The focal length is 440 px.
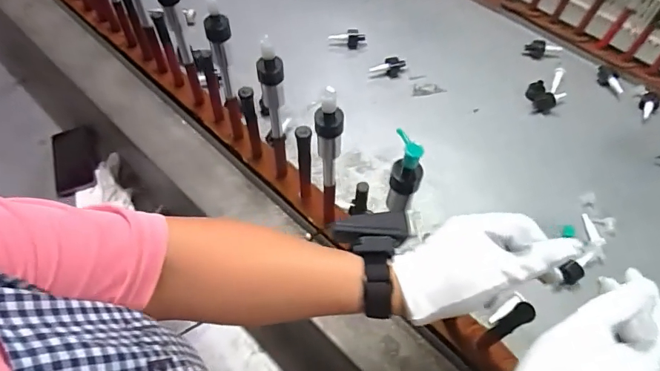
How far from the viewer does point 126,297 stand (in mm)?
315

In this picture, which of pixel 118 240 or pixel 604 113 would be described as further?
pixel 604 113

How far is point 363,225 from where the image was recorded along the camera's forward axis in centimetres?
39.6

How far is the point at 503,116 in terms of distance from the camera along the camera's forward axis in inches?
30.60

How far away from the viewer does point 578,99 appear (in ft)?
2.584

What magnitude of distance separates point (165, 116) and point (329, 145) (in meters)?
0.387

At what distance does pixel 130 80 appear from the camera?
78.3 centimetres

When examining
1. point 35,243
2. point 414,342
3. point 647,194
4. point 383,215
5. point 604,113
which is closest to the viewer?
point 35,243

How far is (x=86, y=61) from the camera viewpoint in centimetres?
79.9

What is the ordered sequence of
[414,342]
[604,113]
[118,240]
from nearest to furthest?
[118,240] → [414,342] → [604,113]

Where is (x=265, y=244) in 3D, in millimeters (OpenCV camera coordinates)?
(-54, 50, 373)

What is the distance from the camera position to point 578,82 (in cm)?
80.5

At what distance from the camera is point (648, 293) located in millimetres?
324

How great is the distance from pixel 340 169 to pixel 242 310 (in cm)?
35.7

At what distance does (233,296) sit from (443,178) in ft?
1.529

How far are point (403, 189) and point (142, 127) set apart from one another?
0.513 m

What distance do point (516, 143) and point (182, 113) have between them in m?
0.567

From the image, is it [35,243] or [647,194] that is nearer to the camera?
[35,243]

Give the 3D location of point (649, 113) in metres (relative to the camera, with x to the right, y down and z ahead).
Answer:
(0.554, -0.125, 0.763)

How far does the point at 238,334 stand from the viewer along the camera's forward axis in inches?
28.67

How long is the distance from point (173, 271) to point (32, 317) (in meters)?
0.120

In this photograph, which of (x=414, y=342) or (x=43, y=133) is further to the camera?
(x=43, y=133)

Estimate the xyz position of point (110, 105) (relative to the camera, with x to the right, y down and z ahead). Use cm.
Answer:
(-38.1, -13.8, 76.6)
